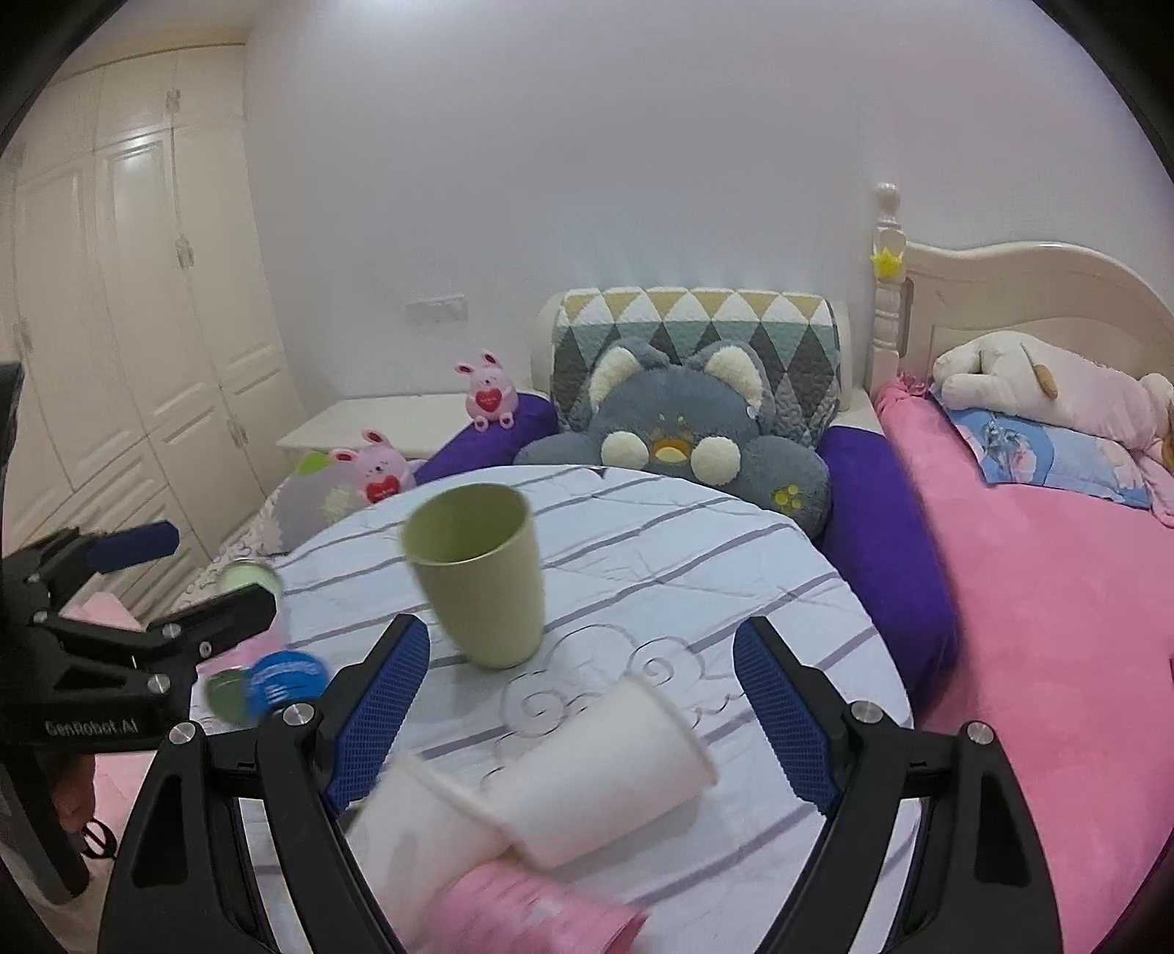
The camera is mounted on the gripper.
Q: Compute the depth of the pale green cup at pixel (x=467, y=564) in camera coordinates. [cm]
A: Estimated at 21.8 cm.
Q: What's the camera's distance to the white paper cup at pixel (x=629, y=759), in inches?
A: About 6.3 in from the camera.
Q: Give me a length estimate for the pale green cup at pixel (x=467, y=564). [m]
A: Looks like 0.116 m.
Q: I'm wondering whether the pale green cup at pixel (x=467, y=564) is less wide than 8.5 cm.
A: Yes.
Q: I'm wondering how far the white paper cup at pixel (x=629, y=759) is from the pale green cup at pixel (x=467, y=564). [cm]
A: 12.0 cm or so.
